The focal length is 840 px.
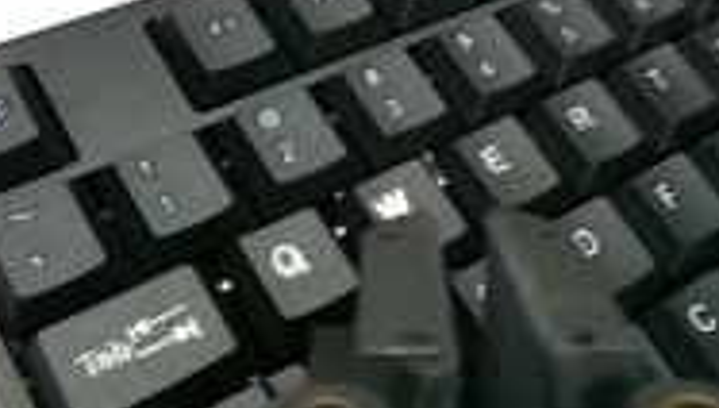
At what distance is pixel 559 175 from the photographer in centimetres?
13.8

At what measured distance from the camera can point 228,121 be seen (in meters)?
0.127

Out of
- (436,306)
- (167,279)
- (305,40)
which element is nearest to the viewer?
(436,306)

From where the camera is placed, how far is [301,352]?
0.114 metres

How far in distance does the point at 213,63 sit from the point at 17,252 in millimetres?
40

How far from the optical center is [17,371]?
0.352ft

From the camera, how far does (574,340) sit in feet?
0.244

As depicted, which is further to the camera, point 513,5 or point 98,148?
point 513,5

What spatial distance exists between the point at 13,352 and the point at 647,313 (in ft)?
0.297

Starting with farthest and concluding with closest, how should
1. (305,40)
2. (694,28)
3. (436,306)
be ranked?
1. (694,28)
2. (305,40)
3. (436,306)

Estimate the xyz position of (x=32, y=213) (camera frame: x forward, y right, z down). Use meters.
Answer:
(0.114, -0.044, 0.001)

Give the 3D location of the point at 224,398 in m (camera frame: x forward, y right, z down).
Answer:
(0.111, -0.018, 0.026)

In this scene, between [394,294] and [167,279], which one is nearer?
[394,294]

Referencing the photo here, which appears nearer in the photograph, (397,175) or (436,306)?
(436,306)

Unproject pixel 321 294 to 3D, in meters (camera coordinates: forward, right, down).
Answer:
(0.115, -0.005, 0.012)

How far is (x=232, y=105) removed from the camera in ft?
0.427

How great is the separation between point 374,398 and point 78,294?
5.7cm

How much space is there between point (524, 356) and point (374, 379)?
0.054 feet

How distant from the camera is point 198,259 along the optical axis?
4.67 inches

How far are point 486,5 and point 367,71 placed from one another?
0.100 ft

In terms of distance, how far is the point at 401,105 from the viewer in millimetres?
132

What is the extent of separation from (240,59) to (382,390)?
0.239 ft

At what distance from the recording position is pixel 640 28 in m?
0.151
